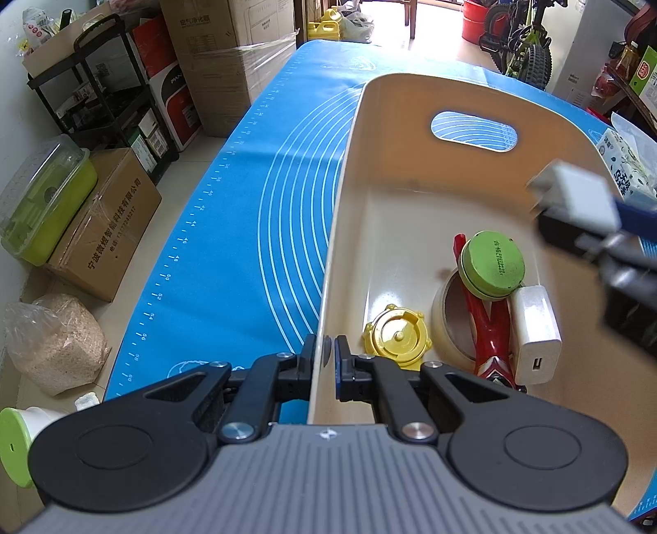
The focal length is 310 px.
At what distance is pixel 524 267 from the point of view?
18.2 cm

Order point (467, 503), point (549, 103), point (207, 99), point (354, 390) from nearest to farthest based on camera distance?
point (467, 503), point (354, 390), point (549, 103), point (207, 99)

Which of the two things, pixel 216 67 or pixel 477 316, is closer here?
pixel 477 316

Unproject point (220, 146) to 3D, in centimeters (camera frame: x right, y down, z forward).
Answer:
(-39.1, -44.3, 99.1)

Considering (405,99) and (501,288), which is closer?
(501,288)

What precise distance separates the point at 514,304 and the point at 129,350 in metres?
0.301

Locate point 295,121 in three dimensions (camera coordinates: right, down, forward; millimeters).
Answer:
(-41, -182, 344)

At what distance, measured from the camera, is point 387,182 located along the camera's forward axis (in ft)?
0.898

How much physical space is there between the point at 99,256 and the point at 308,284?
0.719m

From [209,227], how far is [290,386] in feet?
0.738

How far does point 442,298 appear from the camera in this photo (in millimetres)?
212

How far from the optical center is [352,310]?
220mm

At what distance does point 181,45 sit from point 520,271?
3.287 feet

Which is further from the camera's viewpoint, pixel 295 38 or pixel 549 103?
pixel 295 38

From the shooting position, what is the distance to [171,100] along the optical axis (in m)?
0.814

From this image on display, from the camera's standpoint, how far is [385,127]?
0.228 m

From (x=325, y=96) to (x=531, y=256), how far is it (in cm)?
32.0

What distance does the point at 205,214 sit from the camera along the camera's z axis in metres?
0.283

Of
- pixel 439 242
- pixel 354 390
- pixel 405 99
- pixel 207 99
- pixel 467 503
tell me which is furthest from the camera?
pixel 207 99

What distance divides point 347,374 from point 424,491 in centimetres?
5.5

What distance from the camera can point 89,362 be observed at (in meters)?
0.589

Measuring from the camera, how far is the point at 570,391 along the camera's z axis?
0.544 ft

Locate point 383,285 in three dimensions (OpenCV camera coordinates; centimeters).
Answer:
(4.3, 1.2, 23.9)
